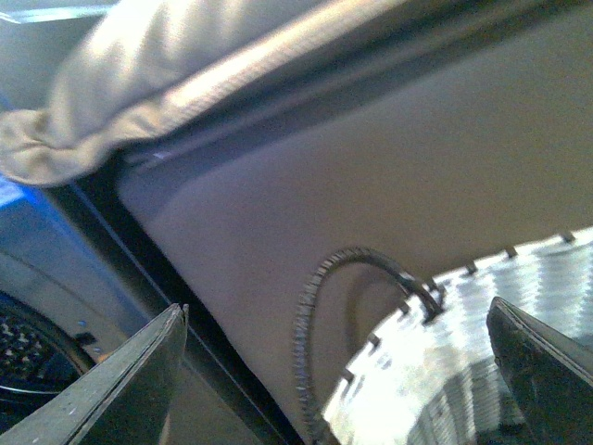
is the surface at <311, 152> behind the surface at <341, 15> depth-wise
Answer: Yes
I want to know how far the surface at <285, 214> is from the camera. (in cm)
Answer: Its depth is about 29.1 cm.
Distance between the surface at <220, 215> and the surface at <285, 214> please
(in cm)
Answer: 5.3 cm
